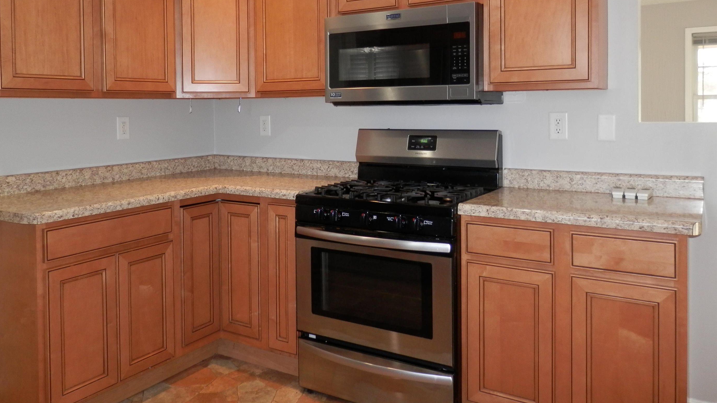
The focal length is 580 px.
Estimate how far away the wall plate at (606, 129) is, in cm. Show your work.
Edge pixels: (606, 114), (606, 140)
Real size: about 11.3 cm
Size in pixels = 140 - 114 = 26 px
Distance = focal length * real size / size in pixels = 580 * 11.3 / 26 = 252.1 cm
